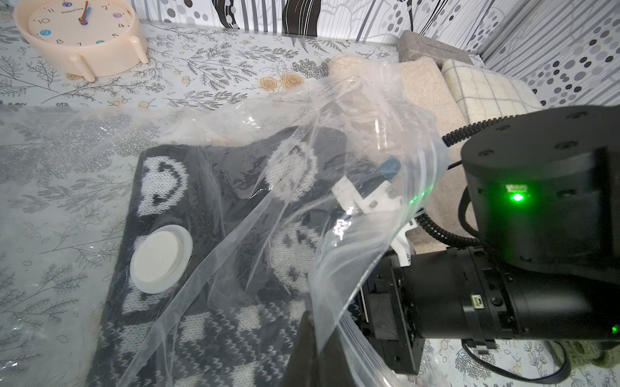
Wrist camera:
Query: the depth at point (314, 17)?
Result: 43.5 centimetres
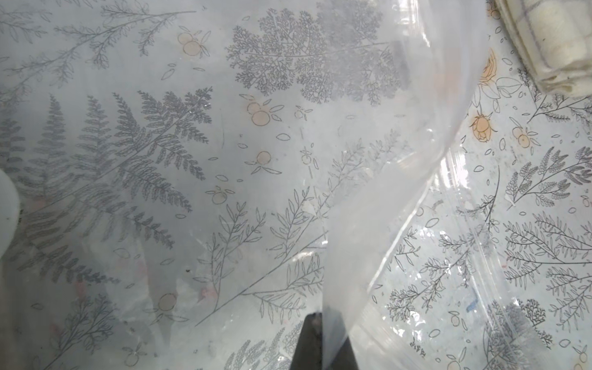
Query: the depth at point (274, 64)?
Result: 18.4 centimetres
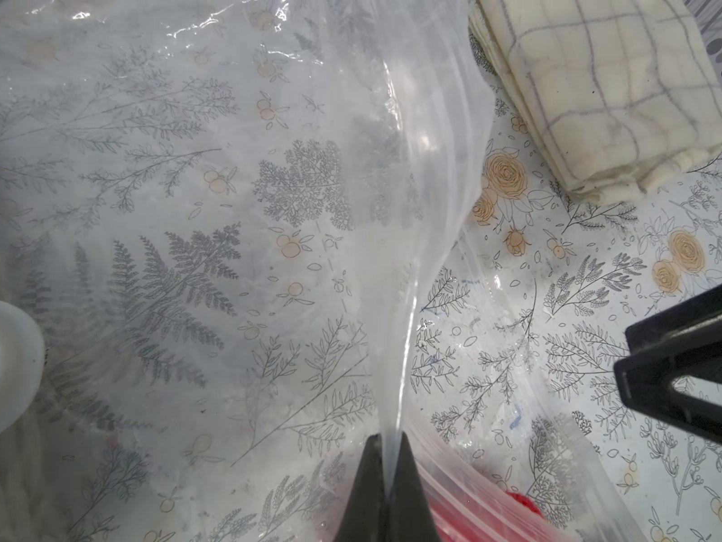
Query: the depth at point (476, 272)?
Result: 21.4 centimetres
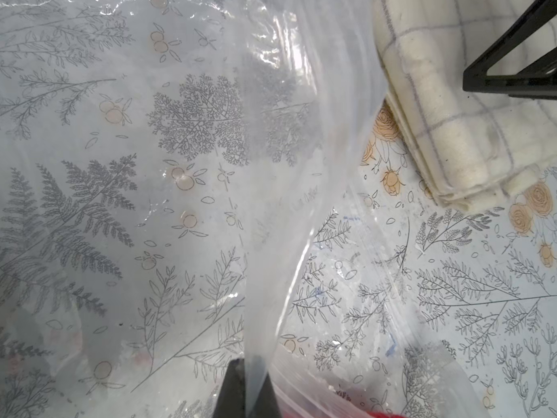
Query: the depth at point (417, 75)?
Result: 22.0 centimetres
